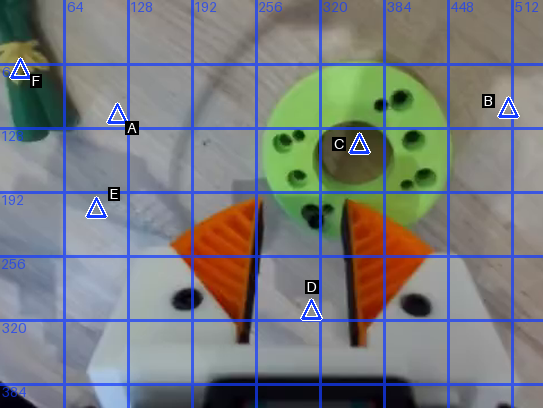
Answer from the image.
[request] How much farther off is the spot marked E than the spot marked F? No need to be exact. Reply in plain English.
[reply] Roughly 5 cm farther from the camera.
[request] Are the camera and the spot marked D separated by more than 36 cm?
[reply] No.
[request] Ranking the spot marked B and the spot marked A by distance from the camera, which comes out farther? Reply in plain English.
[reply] The spot marked A lies farther out.
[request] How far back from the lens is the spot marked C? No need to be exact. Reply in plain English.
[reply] That's 21 cm.
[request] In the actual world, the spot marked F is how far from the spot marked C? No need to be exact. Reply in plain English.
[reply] approx 17 cm
